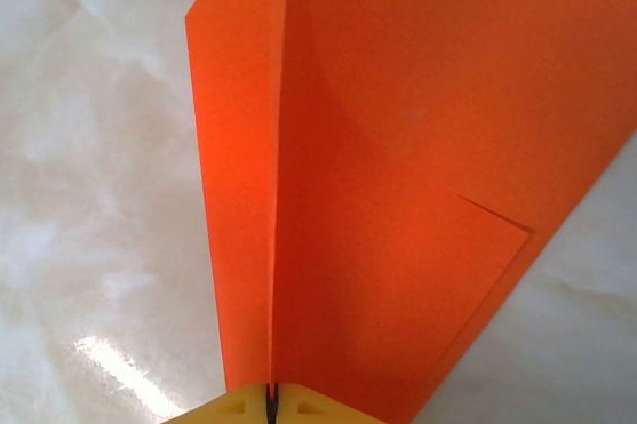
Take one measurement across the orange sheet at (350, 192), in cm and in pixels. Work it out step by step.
True span ≈ 8.0 cm
Opposite edges: (205, 192), (584, 192)
Span in the image = 584 - 205 = 379 px
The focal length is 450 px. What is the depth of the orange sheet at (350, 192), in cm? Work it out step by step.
Depth = focal length * true span / span in the image = 450 * 8.0 / 379 = 9.5 cm
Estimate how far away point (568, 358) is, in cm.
8.7
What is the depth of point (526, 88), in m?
0.09
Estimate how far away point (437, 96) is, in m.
0.09
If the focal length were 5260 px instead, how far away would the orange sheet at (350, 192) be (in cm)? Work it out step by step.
Depth = focal length * true span / span in the image = 5260 * 8.0 / 379 = 111.0 cm
